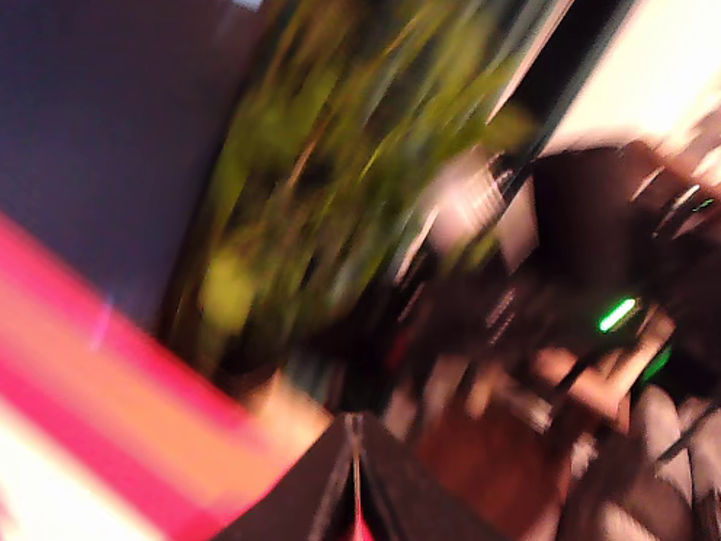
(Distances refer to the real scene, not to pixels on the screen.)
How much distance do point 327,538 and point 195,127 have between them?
43.9 cm

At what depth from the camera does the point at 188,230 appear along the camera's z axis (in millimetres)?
534

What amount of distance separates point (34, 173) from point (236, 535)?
1.224 feet

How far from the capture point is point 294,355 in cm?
41.8

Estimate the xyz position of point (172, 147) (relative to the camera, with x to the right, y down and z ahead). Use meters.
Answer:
(-0.137, -0.090, 0.479)

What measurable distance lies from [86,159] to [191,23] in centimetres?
11.4

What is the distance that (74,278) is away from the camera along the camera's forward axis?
46.0 centimetres

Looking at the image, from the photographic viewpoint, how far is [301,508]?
9.1 centimetres

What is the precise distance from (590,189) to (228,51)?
274mm

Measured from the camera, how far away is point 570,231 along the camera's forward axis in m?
0.368

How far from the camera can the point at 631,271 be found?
1.210 ft

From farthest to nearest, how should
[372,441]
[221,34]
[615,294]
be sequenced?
[221,34], [615,294], [372,441]

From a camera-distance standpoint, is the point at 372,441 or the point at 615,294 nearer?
the point at 372,441

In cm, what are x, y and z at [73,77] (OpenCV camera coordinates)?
(-16.9, -11.4, 38.9)

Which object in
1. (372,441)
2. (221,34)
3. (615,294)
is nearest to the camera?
(372,441)

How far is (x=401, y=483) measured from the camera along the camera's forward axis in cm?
9.9

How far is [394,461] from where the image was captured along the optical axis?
0.349ft

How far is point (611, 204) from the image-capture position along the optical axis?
368 millimetres

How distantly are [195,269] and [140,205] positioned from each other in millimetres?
102

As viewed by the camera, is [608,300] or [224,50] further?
[224,50]

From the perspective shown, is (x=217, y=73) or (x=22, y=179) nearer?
(x=22, y=179)

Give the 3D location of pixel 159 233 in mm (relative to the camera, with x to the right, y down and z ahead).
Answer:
(-156, -29, 508)
